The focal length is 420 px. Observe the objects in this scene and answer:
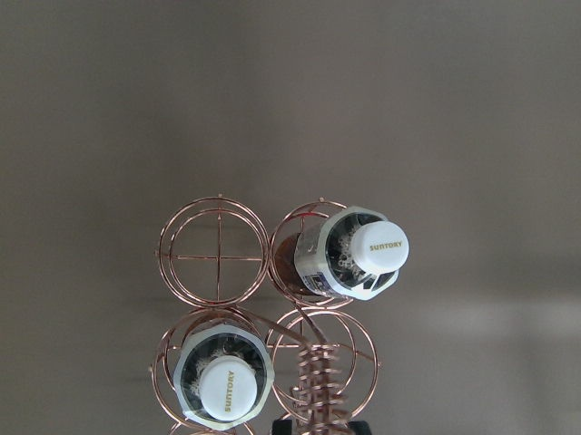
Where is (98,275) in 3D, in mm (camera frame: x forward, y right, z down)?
(476, -217, 63)

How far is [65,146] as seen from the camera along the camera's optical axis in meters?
0.482

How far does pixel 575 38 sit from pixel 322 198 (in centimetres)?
44.8

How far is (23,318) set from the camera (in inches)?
18.08

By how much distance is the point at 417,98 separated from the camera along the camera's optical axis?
0.559 meters

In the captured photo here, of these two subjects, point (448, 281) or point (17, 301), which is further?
point (448, 281)

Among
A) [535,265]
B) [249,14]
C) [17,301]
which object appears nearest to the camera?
[17,301]

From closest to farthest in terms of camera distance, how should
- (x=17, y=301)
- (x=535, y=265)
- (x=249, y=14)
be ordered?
(x=17, y=301) → (x=249, y=14) → (x=535, y=265)

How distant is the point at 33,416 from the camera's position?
1.485 ft

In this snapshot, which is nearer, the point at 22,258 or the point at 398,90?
the point at 22,258

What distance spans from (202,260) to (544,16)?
1.925 feet

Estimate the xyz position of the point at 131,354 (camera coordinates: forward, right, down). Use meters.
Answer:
(0.475, -0.180, 0.152)

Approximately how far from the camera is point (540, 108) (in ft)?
1.929

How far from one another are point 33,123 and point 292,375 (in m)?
0.417

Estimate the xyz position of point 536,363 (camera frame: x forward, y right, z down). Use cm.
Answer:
(55.5, 32.4, 19.0)

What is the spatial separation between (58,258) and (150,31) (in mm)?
288

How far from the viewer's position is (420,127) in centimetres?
55.6

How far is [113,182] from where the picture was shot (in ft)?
1.599

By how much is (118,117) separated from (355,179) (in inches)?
11.61

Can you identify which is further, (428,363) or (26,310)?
(428,363)

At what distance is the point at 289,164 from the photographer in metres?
0.523

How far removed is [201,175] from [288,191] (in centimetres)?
10.6

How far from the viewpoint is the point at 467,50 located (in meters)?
0.577
